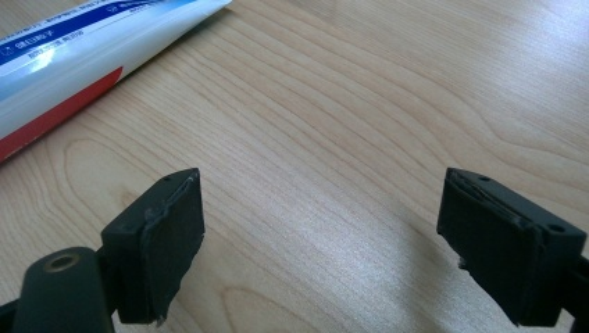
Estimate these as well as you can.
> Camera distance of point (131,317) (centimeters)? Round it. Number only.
7
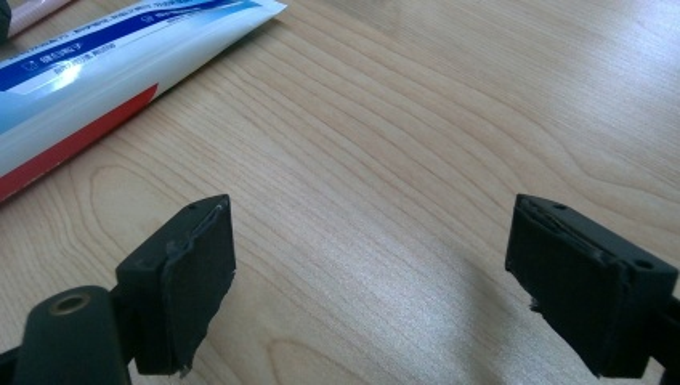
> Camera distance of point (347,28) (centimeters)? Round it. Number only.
18
